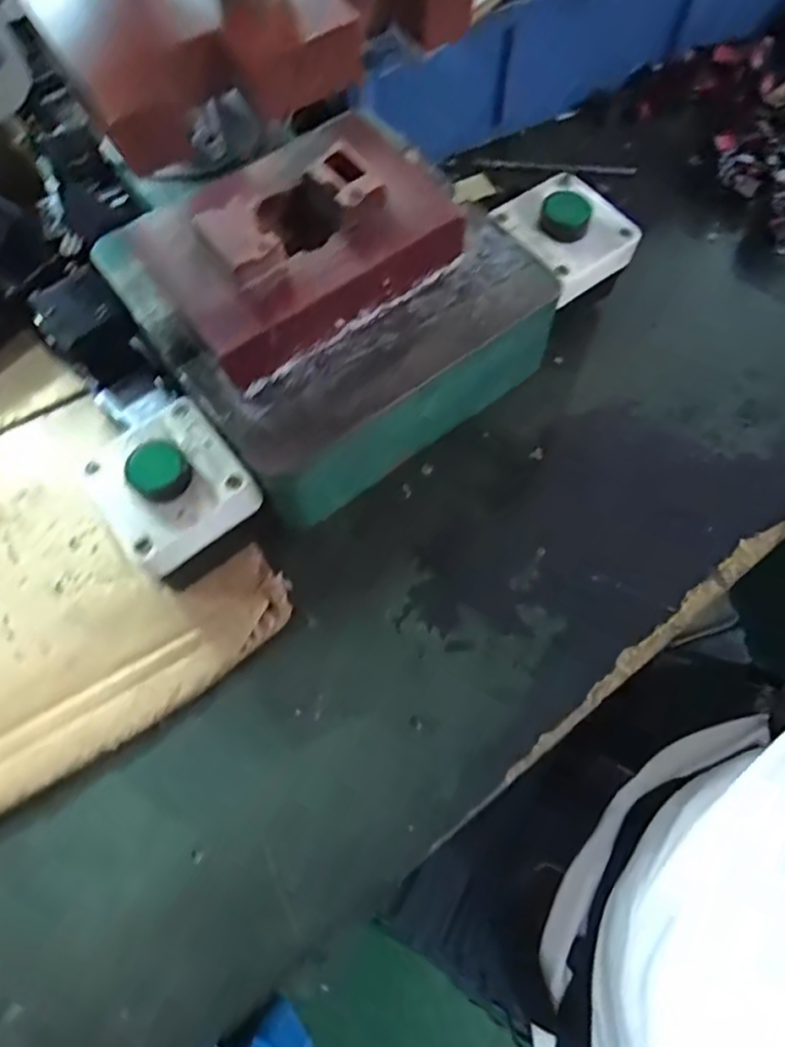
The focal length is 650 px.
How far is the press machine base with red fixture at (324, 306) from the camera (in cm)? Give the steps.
Opposite edges: (205, 416), (489, 219)
Real size ≈ 18.9 cm
Apparent size = √((489 - 205)² + (416 - 219)²) = 346 px
Depth = focal length × real size / apparent size = 650 × 18.9 / 346 = 35.5 cm
